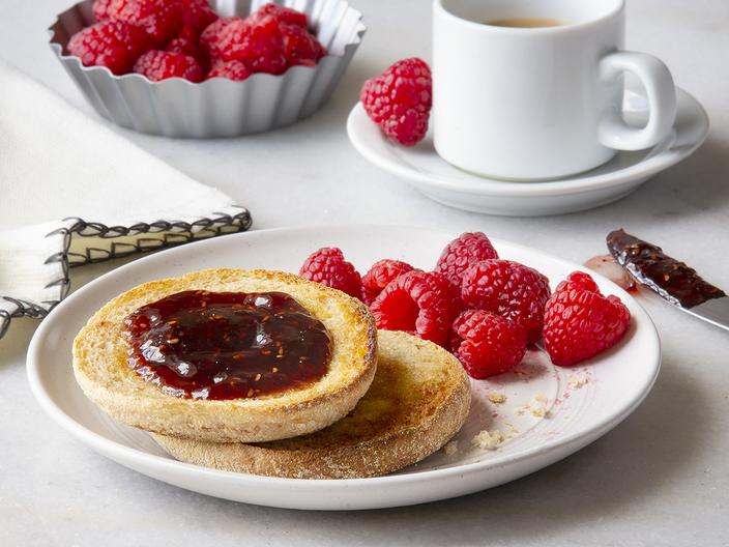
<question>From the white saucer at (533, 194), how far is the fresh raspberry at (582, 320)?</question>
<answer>~98 millimeters</answer>
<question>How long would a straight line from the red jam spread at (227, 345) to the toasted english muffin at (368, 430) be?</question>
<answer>~47 millimeters</answer>
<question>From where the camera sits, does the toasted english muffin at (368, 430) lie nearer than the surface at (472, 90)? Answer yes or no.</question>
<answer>yes</answer>
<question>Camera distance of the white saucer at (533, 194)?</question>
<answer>~464 millimeters</answer>
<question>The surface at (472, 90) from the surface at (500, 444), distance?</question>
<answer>~166 millimeters</answer>
